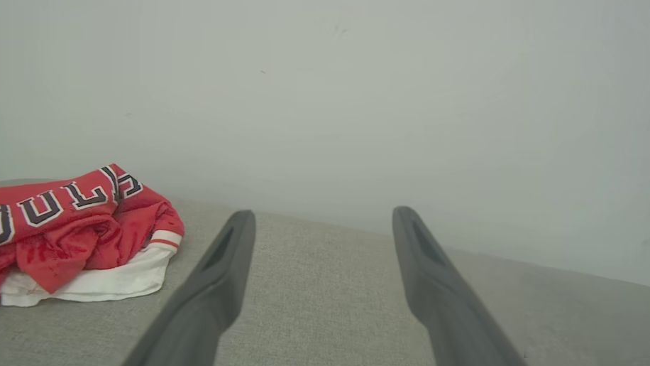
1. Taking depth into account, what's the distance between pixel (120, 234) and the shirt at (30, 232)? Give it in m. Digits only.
0.07
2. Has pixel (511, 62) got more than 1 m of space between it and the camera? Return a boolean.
false
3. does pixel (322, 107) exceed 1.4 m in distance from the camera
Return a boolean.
false
